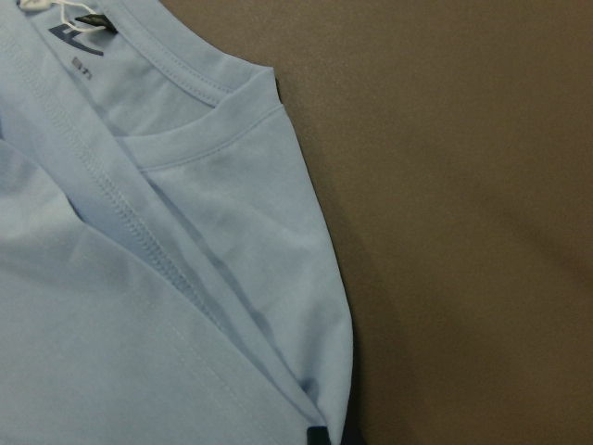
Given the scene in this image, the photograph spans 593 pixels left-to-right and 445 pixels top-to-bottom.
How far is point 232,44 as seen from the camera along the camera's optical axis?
196 millimetres

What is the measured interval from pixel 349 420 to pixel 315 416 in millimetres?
13

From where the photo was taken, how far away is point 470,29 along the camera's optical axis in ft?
0.577

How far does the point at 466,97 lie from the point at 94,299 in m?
0.176

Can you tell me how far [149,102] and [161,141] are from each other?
2.1cm

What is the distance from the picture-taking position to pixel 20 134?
0.680ft

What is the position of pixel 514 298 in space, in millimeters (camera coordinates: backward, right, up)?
(-154, 78, -28)

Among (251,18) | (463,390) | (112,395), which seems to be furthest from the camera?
(251,18)

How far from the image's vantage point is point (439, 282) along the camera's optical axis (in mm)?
160

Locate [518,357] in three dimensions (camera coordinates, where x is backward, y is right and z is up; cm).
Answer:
(-15.0, 7.7, -4.8)

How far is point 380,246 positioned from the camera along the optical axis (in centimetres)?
16.6

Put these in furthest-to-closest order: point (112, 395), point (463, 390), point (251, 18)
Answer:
1. point (251, 18)
2. point (112, 395)
3. point (463, 390)

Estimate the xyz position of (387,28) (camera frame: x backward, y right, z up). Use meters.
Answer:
(-0.183, 0.038, 0.082)

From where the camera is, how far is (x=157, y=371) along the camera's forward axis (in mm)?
172

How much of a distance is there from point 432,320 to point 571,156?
0.263 feet

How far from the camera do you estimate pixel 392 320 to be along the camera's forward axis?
160 millimetres

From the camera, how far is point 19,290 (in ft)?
0.626

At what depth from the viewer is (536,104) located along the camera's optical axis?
0.541 feet

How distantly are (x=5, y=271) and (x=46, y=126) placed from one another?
2.76 inches

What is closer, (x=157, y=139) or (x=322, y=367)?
(x=322, y=367)

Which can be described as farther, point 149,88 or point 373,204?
point 149,88

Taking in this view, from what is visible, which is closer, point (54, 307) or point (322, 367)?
point (322, 367)

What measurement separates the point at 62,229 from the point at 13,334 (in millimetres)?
50
